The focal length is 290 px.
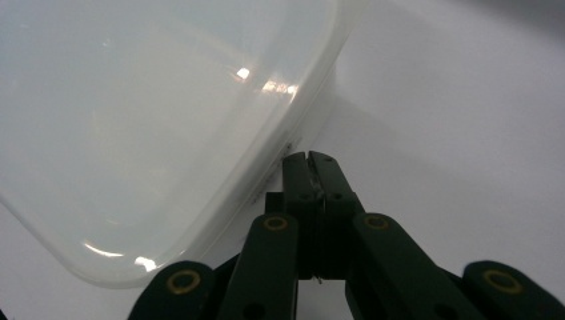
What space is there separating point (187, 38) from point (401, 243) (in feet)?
0.506

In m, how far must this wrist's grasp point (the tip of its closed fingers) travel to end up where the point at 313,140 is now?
0.023

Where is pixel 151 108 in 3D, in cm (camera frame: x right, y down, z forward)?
(-7.2, -2.8, 15.9)

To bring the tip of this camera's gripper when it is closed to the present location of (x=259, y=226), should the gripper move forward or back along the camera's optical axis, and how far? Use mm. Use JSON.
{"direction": "back", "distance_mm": 40}

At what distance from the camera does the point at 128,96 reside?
16.4cm

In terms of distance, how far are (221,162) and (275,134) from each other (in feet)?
0.096

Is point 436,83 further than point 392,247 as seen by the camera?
Yes

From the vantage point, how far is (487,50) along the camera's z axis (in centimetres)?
12.9

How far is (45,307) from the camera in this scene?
0.150 m

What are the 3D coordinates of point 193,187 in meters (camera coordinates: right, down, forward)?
(-0.041, 0.013, 0.135)

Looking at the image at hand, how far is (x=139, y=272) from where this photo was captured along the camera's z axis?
0.132 m

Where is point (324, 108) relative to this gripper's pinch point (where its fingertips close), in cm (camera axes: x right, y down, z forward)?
(1.1, -3.1, 2.4)

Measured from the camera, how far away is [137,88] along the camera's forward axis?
0.163 metres

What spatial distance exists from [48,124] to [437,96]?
0.214m

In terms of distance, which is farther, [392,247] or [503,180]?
[503,180]

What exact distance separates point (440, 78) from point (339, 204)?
3.66 inches

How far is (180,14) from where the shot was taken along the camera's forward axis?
16.7cm

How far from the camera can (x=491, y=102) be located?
12.5 centimetres

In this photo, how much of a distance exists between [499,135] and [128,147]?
0.179 m

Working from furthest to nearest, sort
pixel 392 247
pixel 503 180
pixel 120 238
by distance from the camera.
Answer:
pixel 120 238
pixel 503 180
pixel 392 247

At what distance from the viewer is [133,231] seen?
0.461ft

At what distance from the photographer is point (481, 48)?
0.129 meters

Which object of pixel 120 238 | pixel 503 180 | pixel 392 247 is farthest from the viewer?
pixel 120 238

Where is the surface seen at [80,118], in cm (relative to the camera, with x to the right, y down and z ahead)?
(-11.8, -2.4, 16.8)

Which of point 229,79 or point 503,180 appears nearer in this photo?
point 503,180

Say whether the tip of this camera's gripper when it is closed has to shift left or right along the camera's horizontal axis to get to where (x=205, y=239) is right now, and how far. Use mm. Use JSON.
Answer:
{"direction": "left", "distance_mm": 44}

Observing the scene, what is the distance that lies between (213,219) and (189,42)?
101 millimetres
